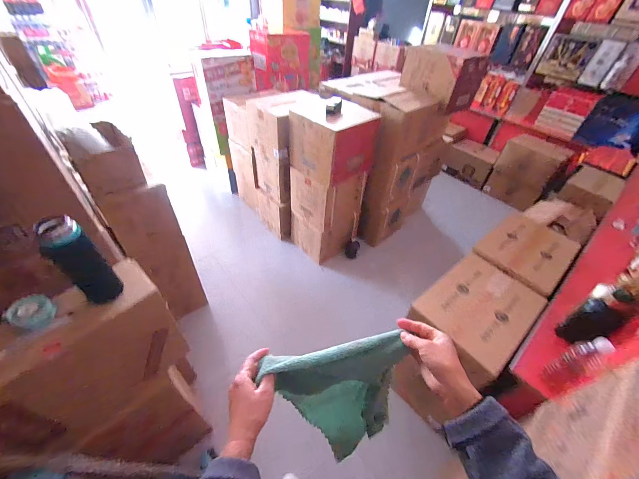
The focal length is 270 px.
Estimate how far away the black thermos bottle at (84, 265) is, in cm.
55.1
